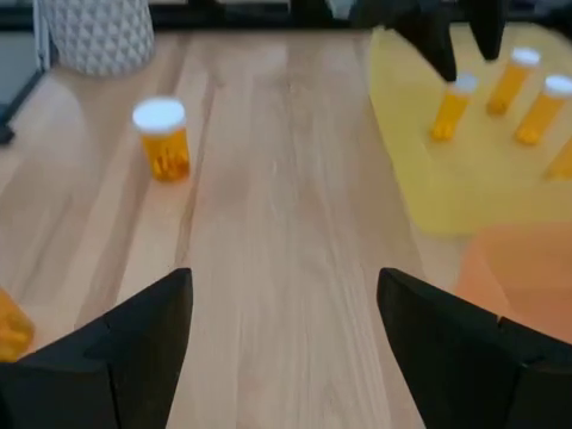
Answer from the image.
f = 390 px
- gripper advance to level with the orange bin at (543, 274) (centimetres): 14.6
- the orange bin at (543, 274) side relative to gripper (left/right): right
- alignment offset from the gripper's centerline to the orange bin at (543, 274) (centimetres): right 20.2 and down 7.9
